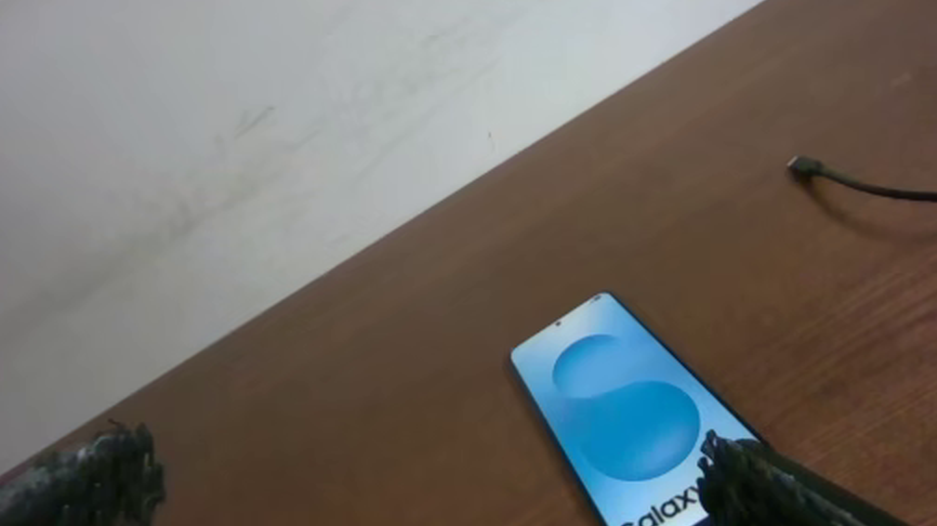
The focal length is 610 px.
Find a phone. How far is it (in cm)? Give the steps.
Pixel: (631, 409)
Opposite edges: (571, 465), (701, 382)
Apparent size = √((701 - 571)² + (465 - 382)²) = 154 px
Real size ≈ 7.4 cm
Distance = focal length × real size / apparent size = 610 × 7.4 / 154 = 29.3 cm
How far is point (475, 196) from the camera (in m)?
0.61
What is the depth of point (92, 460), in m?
0.08
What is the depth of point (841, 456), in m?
0.24
